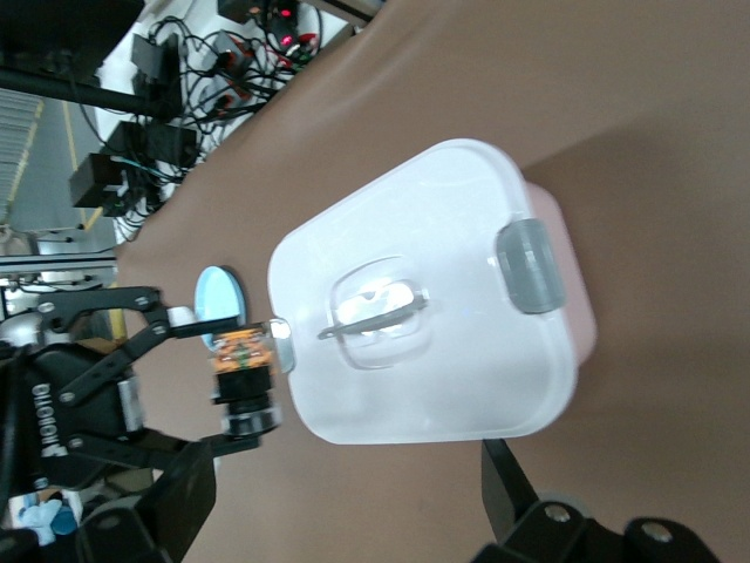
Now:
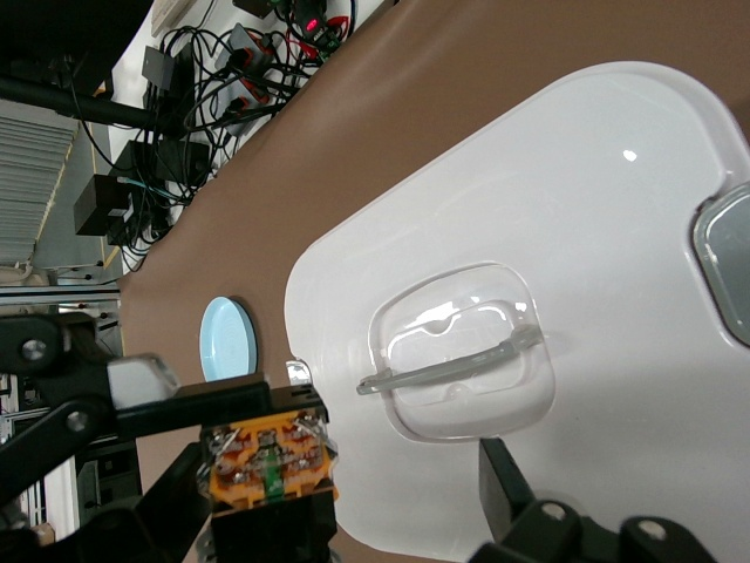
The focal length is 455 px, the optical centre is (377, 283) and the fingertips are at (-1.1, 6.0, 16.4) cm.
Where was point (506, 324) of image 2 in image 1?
[409, 294]
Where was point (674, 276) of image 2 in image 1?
[489, 269]
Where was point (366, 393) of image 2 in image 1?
[324, 338]
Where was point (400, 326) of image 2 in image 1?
[347, 295]
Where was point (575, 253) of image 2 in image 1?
[444, 253]
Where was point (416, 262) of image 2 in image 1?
[357, 252]
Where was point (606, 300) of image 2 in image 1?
[459, 281]
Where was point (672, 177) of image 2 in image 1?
[488, 213]
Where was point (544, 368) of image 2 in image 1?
[428, 322]
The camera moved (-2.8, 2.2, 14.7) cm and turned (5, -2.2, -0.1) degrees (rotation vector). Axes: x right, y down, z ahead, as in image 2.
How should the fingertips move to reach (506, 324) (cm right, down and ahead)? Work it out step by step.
Match in image 1: (409, 294)
Lens distortion: small
Corrected for the turn = (409, 294) rotated by (-5, 2.2, 0.1) degrees = (427, 334)
Disparity in x = 427 - 506 = -79 px
Pixels from centre = 427 - 377 = 50 px
Depth = (focal length * move right - pixels from centre * move ahead) / disparity = (455 * (-2.8) - 50 * 14.7) / (-79) = (-1274 - 735) / (-79) = -2009 / (-79) = 25.4 cm
Right of the camera = (x - centre x) * depth / focal length = (506 - 377) * 25.4 / 455 = 7.2 cm
Down from the camera = (y - centre y) * depth / focal length = (324 - 283) * 25.4 / 455 = 2.3 cm
From the fingertips = (right, down, depth) - fingertips = (7.2, 2.3, 25.4) - (-1.1, 6.0, 16.4) = (8.3, -3.7, 9.0) cm
Between the fingers? no
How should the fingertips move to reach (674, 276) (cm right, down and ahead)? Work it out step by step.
Match in image 1: (489, 269)
Lens distortion: small
Corrected for the turn = (489, 269) rotated by (-5, 2.2, 0.1) degrees = (508, 309)
Disparity in x = 508 - 674 = -166 px
Pixels from centre = 508 - 377 = 131 px
Depth = (focal length * move right - pixels from centre * move ahead) / disparity = (455 * (-2.8) - 131 * 14.7) / (-166) = (-1274 - 1925.7) / (-166) = -3199.7 / (-166) = 19.3 cm
Right of the camera = (x - centre x) * depth / focal length = (674 - 377) * 19.3 / 455 = 12.6 cm
Down from the camera = (y - centre y) * depth / focal length = (276 - 283) * 19.3 / 455 = -0.3 cm
From the fingertips = (right, down, depth) - fingertips = (12.6, -0.3, 19.3) - (-1.1, 6.0, 16.4) = (13.7, -6.3, 2.9) cm
Between the fingers? no
